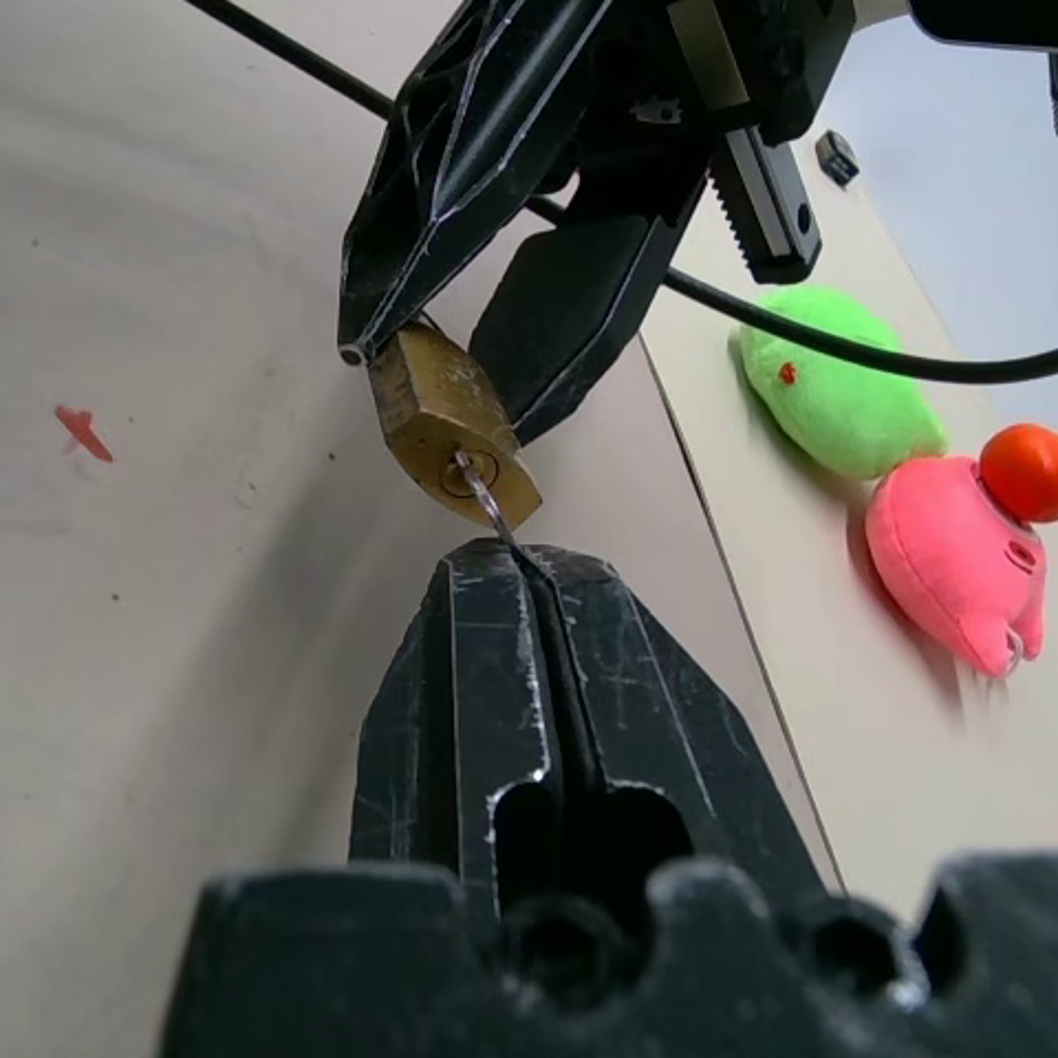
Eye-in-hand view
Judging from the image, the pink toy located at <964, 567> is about 10.0 cm long.
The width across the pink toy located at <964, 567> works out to 5.6 cm.
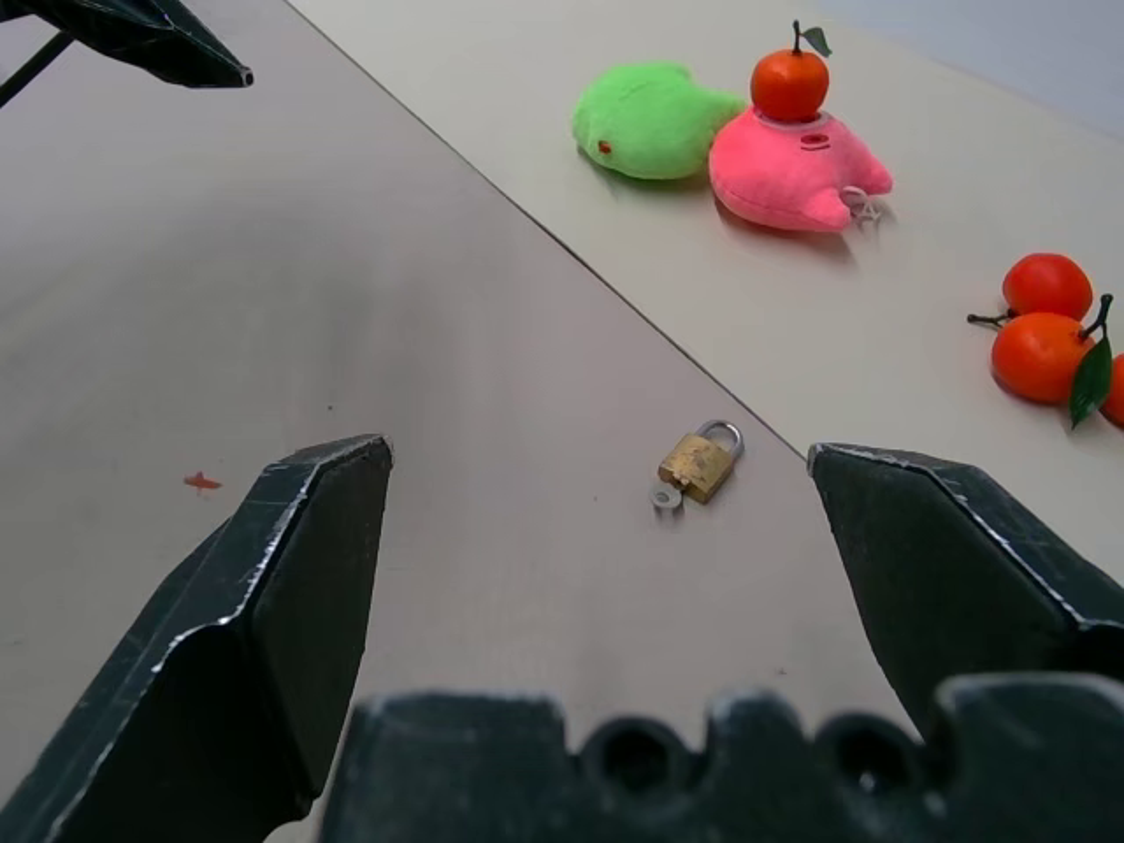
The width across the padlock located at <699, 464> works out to 2.3 cm.
